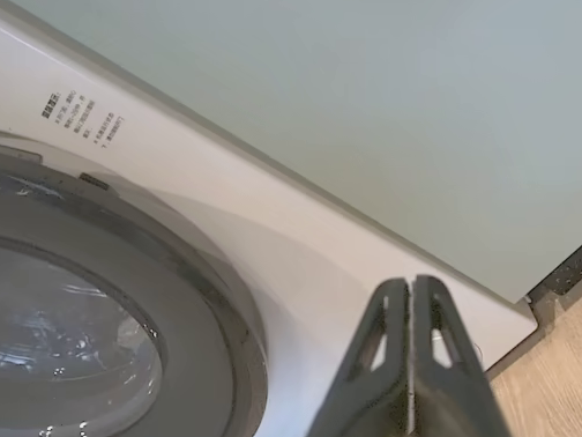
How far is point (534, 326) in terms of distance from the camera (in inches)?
22.13

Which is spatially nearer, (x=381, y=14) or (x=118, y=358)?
(x=381, y=14)

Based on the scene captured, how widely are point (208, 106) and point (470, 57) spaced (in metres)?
0.188

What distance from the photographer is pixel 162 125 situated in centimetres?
41.4

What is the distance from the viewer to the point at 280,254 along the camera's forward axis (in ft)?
1.588

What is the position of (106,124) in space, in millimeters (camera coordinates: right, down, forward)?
(-122, -63, 412)

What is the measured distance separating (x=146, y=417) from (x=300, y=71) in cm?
38.9

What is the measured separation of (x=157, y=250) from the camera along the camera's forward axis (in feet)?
1.429

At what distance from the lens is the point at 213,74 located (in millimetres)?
394

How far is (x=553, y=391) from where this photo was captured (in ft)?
1.768

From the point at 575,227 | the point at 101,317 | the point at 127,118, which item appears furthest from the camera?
the point at 101,317

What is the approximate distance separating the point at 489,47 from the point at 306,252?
0.729 feet

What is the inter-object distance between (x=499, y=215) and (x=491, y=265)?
58 millimetres

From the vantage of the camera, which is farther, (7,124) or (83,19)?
(7,124)

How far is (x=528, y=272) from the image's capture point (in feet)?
1.672

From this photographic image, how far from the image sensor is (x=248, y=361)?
49.9 cm

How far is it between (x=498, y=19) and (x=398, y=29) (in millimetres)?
71

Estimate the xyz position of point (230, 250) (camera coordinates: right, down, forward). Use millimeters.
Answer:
(-48, 27, 479)

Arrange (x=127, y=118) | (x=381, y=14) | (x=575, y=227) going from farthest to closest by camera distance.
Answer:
(x=575, y=227)
(x=127, y=118)
(x=381, y=14)

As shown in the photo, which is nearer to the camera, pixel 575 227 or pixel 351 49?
pixel 351 49

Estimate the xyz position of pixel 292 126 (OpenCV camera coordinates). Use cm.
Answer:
(0.2, -6.6, 41.6)

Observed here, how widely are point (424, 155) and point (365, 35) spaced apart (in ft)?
0.350

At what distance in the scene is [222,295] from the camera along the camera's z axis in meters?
0.463
